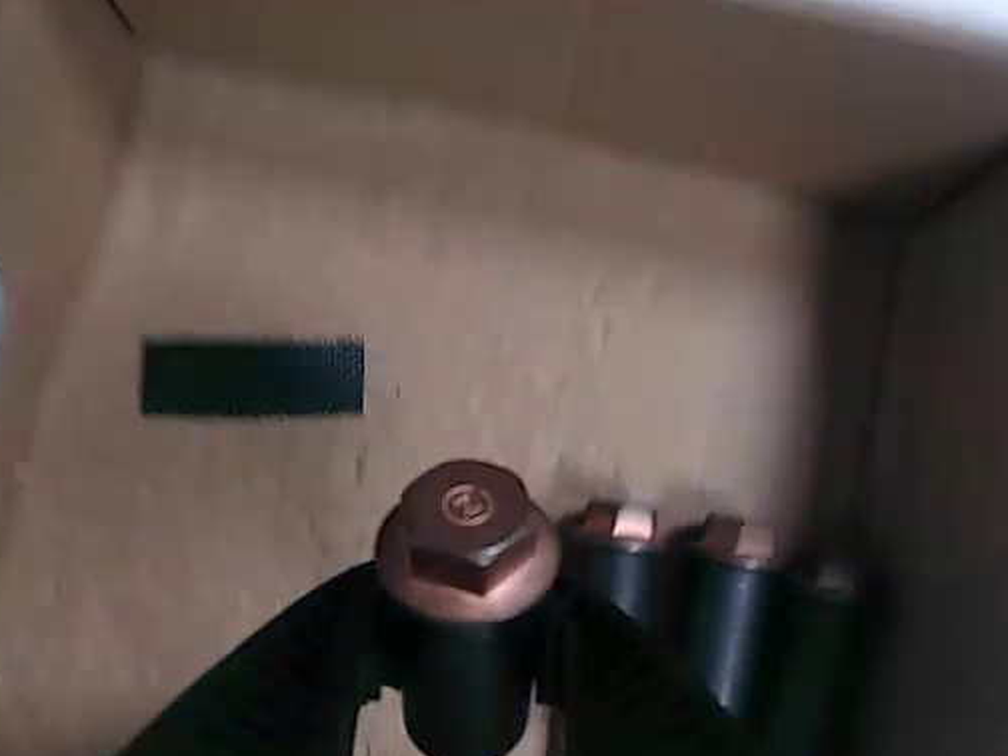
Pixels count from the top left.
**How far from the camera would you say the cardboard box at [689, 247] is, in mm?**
224 mm from the camera.

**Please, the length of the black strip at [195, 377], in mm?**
Looks like 52 mm.

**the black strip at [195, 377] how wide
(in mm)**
I'd put it at 18 mm.

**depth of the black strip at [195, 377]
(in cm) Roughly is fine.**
Depth: 22 cm.

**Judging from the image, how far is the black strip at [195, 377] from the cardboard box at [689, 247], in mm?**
Looks like 124 mm.

